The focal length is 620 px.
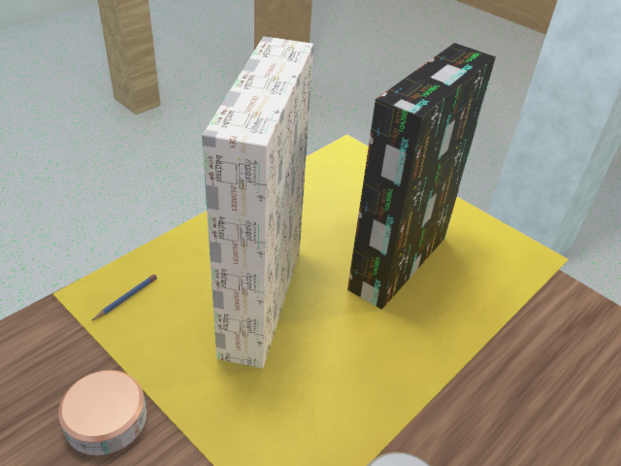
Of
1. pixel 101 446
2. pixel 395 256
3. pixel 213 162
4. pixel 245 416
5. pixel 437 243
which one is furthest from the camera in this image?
pixel 437 243

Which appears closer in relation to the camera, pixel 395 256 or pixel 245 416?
pixel 245 416

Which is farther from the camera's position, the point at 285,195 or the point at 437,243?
the point at 437,243

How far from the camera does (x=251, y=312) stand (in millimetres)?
658

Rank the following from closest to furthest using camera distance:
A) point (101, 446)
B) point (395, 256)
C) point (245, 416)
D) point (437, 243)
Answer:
point (101, 446)
point (245, 416)
point (395, 256)
point (437, 243)

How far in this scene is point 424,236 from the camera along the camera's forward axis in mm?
812

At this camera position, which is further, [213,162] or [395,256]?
[395,256]

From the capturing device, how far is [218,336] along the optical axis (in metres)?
0.70

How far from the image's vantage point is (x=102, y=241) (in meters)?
2.09

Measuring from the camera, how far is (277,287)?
71.6cm

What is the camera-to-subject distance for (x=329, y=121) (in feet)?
9.00

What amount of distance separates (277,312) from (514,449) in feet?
1.01

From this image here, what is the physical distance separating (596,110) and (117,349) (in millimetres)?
1463

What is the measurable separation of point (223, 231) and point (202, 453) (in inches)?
9.35

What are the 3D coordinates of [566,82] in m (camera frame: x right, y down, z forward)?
(0.707, -0.417, 1.708)

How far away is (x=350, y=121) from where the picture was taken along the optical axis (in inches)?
108.39

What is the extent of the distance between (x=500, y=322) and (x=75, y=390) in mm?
515

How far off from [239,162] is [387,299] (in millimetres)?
346

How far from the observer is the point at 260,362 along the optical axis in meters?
0.71

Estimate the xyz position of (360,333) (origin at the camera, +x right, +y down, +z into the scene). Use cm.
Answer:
(6.2, 12.5, 76.9)

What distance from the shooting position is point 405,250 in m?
0.77

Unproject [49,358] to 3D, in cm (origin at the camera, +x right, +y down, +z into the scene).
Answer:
(-30.3, 14.6, 71.7)

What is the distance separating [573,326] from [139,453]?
554mm
